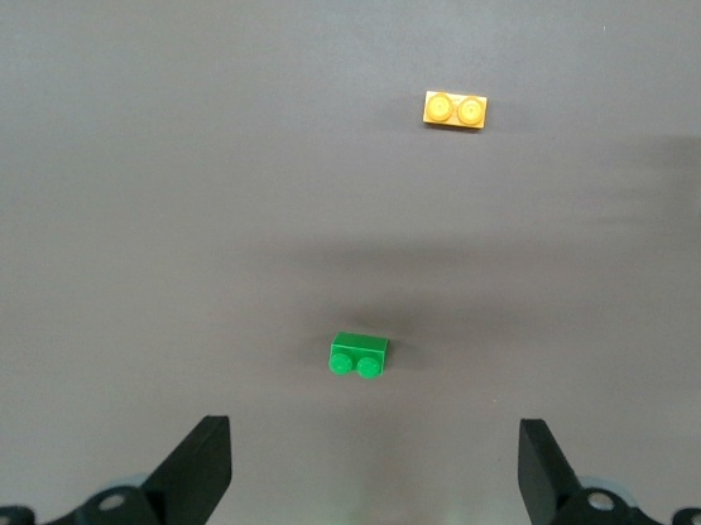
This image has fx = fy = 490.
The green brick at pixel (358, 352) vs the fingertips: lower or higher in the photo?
Higher.

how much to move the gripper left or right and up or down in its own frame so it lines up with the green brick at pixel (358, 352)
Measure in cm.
Left: 4.8 cm, then down: 9.7 cm.

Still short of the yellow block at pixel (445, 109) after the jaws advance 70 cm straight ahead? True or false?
False.

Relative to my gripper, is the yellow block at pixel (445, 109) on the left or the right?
Right.

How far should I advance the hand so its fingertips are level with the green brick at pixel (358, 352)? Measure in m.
About 0.390 m.

